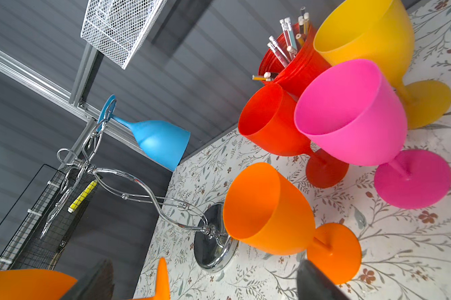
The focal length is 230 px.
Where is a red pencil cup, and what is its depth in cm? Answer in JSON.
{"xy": [307, 66], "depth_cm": 34.1}
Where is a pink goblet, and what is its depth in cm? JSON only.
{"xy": [358, 141], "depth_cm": 20.0}
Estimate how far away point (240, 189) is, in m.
0.287
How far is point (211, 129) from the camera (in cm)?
82.5
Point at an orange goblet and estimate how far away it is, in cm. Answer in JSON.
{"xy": [280, 202], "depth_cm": 21.6}
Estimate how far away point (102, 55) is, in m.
0.676
